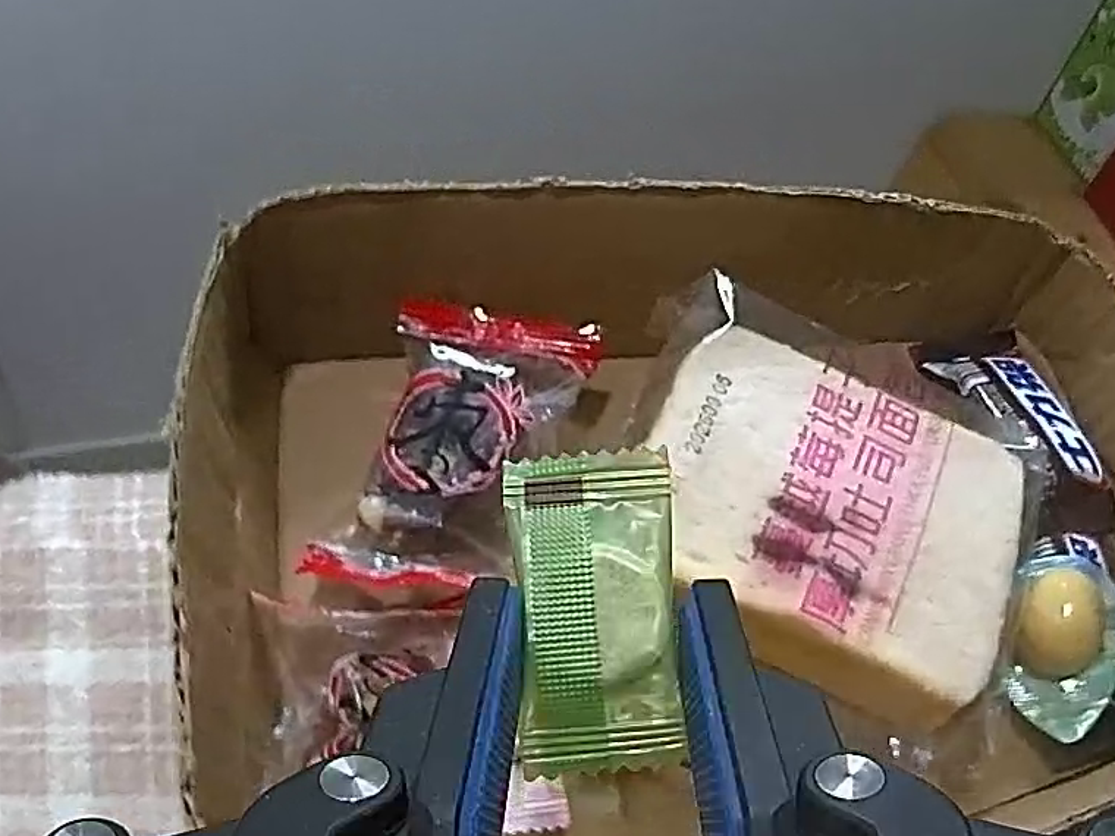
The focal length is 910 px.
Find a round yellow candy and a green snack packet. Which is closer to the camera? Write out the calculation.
Round yellow candy: at (1058, 603), depth: about 21.1 cm
Green snack packet: at (593, 600), depth: about 12.5 cm
Compare the depths: 12.5 < 21.1
Answer: green snack packet
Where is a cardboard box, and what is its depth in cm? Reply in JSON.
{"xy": [209, 426], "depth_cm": 18.6}
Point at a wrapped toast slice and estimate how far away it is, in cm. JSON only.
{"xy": [851, 512], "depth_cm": 21.2}
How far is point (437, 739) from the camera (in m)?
0.09
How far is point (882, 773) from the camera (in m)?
0.08
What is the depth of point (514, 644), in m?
0.11
